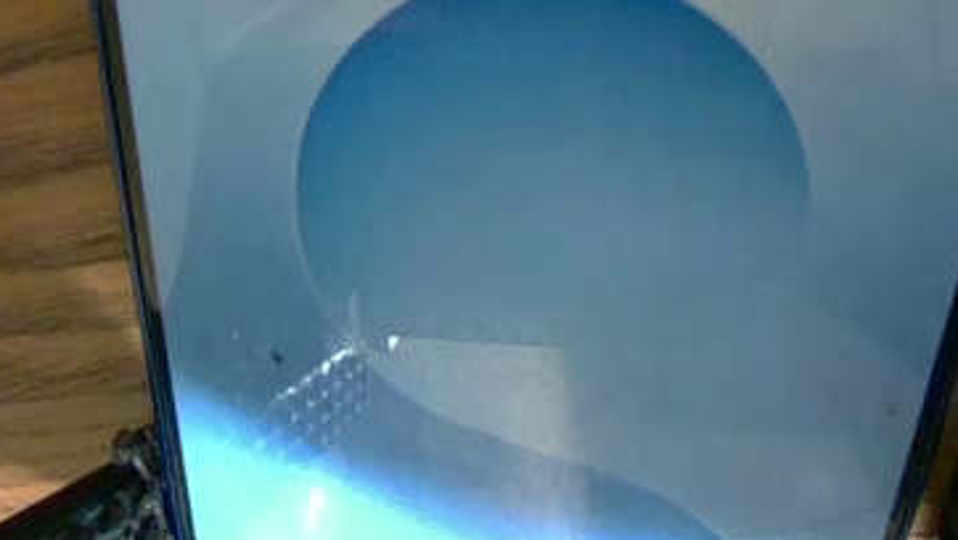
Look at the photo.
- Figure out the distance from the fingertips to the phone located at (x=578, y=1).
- 2.2 in
